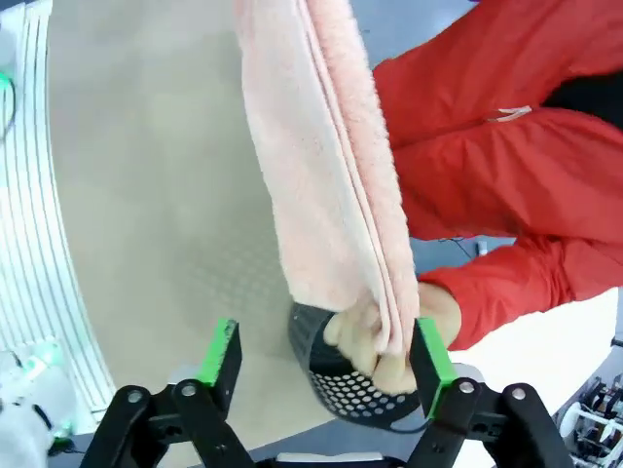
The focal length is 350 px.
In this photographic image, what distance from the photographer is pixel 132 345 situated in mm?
560

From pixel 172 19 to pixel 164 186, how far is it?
1.092ft

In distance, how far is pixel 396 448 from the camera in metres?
1.881

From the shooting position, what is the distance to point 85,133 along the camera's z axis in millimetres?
513

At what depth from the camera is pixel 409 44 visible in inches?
69.86

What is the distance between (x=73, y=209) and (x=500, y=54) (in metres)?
0.707

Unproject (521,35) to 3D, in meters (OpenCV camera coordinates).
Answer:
(0.264, -0.259, 0.335)

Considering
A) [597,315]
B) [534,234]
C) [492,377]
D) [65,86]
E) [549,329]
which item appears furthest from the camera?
[597,315]

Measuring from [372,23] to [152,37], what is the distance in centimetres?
155.3

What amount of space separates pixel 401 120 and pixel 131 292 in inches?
22.20

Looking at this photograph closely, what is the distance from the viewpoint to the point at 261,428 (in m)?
0.646

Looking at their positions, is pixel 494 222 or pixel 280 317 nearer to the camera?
pixel 494 222

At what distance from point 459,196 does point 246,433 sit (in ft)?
1.983

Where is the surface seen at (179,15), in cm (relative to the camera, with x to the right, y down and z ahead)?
(-25.9, -43.8, 55.0)

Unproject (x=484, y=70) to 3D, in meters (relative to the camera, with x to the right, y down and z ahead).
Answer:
(0.233, -0.231, 0.399)

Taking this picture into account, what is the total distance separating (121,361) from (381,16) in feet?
6.702

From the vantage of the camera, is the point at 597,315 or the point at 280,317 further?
the point at 597,315

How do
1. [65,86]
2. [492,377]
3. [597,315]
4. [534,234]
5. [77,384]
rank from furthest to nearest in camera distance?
[597,315] → [492,377] → [77,384] → [65,86] → [534,234]

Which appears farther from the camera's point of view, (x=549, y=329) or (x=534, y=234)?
(x=549, y=329)

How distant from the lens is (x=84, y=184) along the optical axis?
51.9 cm

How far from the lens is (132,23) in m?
0.521

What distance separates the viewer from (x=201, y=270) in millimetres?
600

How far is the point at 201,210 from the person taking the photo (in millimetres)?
595
